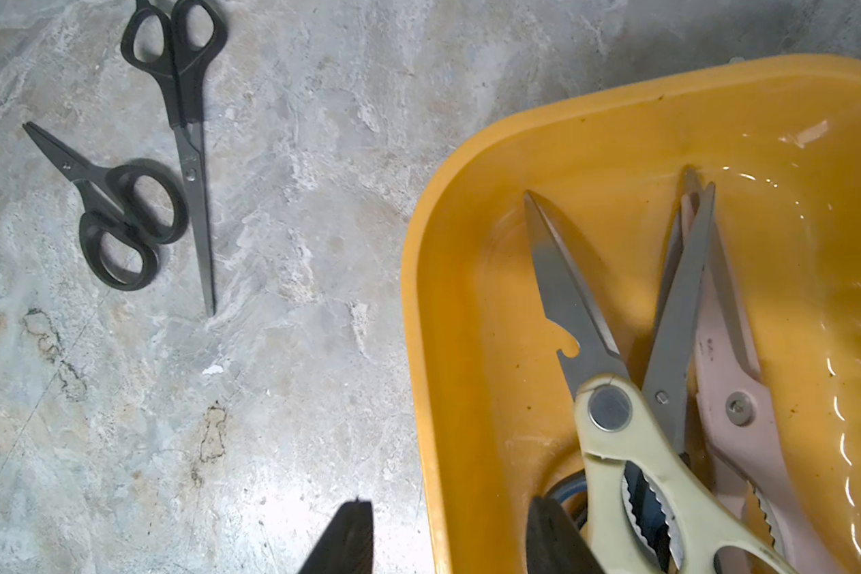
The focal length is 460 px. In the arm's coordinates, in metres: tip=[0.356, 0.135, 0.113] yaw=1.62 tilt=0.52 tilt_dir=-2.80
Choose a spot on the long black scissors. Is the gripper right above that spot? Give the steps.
Long black scissors: pixel (177, 68)
Where the gripper would land: (481, 405)
Error right in the image: about -0.158 m
Error up in the image: about 0.148 m
Image right, in the arm's axes = (cos(yaw), sin(yaw)) = (cos(1.62), sin(1.62)) = (-0.049, 0.999)
Image up, in the arm's axes = (-sin(yaw), cos(yaw)) = (-0.999, -0.049)
Move = error right * image right + error up * image up = -0.158 * (-0.049, 0.999) + 0.148 * (-0.999, -0.049) = (-0.140, -0.165) m
Goal = tip + move = (0.356, 0.135) + (-0.140, -0.165) = (0.216, -0.030) m
Length of the move = sqrt((-0.140)^2 + (-0.165)^2) = 0.216 m
Lined up (within 0.02 m)? 0.216 >= 0.02, so no
